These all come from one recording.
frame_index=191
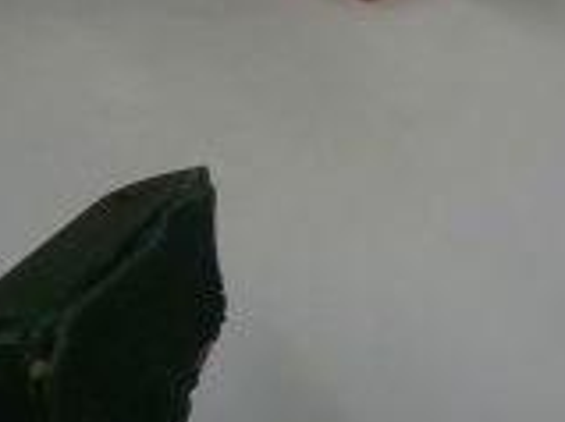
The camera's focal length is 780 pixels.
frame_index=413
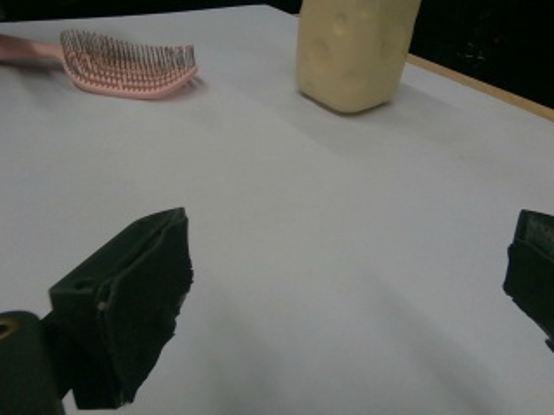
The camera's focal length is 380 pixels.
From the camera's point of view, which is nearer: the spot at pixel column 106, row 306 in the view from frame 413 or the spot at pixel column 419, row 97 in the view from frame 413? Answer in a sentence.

Of the spot at pixel column 106, row 306 in the view from frame 413 and the spot at pixel column 419, row 97 in the view from frame 413, the lower depth value goes to the spot at pixel column 106, row 306 in the view from frame 413.

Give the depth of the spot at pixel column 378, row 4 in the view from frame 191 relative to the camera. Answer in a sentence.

From where the picture was taken, the spot at pixel column 378, row 4 in the view from frame 191 is about 297 millimeters away.

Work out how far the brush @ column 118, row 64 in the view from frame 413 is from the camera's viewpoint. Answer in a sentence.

The depth of the brush @ column 118, row 64 in the view from frame 413 is 370 millimeters.

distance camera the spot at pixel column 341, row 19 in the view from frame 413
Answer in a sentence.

The spot at pixel column 341, row 19 in the view from frame 413 is at a depth of 295 millimeters.

